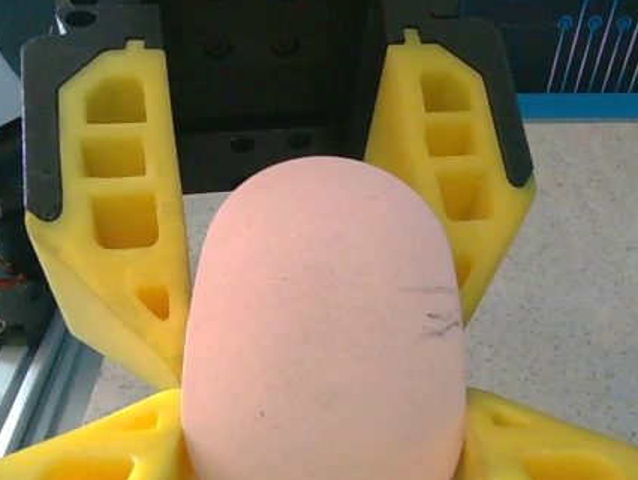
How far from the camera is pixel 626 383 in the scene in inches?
17.27

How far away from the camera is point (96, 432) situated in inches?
3.05

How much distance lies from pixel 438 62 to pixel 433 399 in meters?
0.071

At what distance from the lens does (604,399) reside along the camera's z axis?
429 mm

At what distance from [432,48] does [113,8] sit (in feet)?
0.218

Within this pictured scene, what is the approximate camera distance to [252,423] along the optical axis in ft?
0.261

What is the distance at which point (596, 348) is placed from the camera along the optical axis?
46.3cm

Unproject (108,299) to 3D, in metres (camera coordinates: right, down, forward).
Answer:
(-0.034, 0.009, 0.095)

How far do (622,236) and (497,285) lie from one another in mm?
148

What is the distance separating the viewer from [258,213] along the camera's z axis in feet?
0.301

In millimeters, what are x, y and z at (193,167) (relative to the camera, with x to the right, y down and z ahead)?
(-33, -19, 155)

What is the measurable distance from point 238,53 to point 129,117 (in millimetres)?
37

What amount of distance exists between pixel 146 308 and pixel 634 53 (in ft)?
2.693

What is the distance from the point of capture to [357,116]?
0.149 m

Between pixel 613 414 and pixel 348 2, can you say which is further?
pixel 613 414

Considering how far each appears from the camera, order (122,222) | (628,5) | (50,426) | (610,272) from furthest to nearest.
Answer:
(628,5)
(610,272)
(50,426)
(122,222)

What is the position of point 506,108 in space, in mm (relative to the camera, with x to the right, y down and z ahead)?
(38, -27, 118)

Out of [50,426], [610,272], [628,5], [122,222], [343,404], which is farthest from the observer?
[628,5]

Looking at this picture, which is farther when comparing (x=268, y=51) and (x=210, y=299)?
(x=268, y=51)

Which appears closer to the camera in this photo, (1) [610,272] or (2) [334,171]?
(2) [334,171]

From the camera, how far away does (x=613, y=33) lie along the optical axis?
2.381 feet

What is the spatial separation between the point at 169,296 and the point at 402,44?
7.0cm

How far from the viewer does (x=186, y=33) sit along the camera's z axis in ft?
0.436
